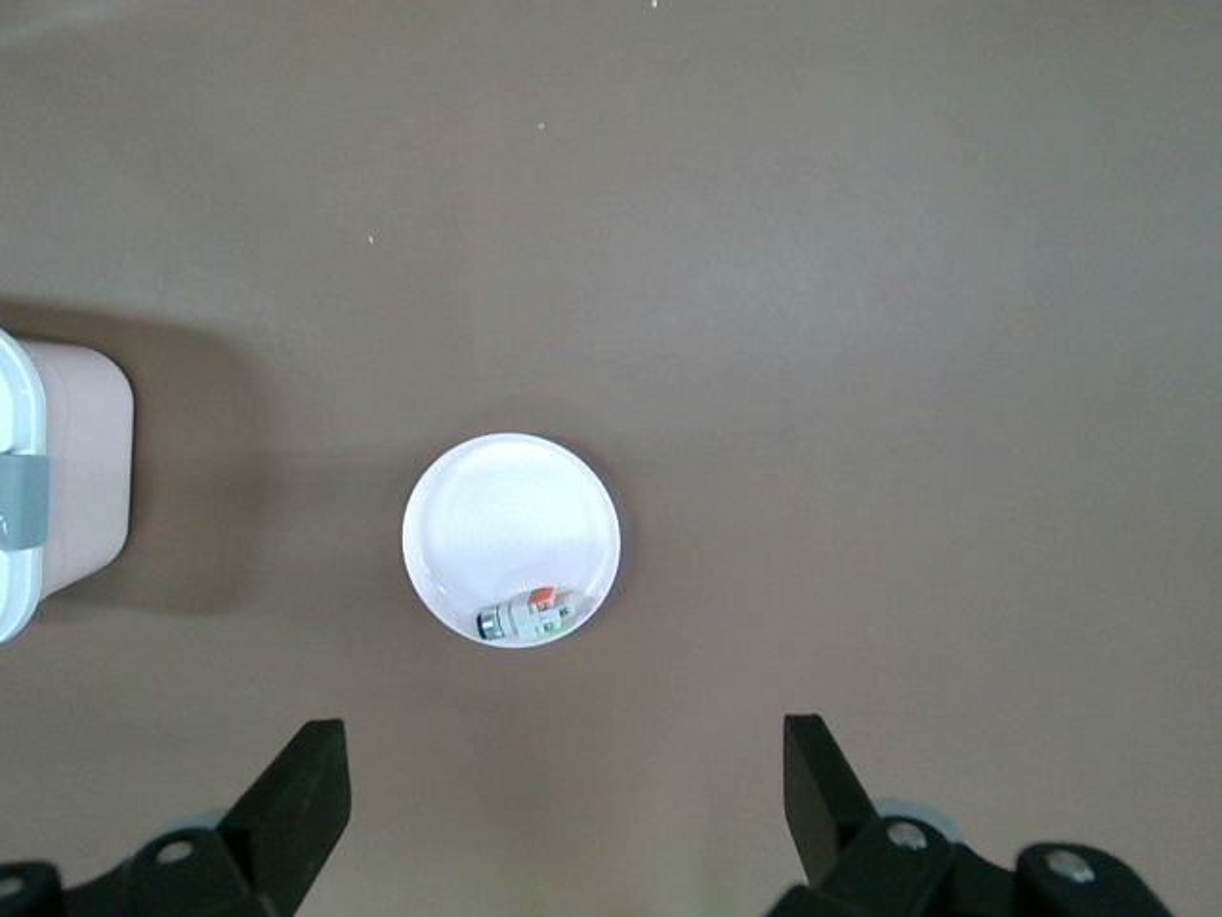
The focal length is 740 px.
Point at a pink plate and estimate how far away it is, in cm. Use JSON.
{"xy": [468, 503], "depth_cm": 63.2}
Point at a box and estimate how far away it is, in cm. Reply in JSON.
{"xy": [60, 469], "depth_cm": 53.0}
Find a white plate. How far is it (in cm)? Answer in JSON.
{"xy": [503, 518], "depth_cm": 63.4}
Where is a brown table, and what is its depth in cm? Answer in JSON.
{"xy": [862, 287], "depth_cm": 60.0}
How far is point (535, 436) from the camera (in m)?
0.629
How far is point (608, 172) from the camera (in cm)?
59.6
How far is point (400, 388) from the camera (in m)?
0.627
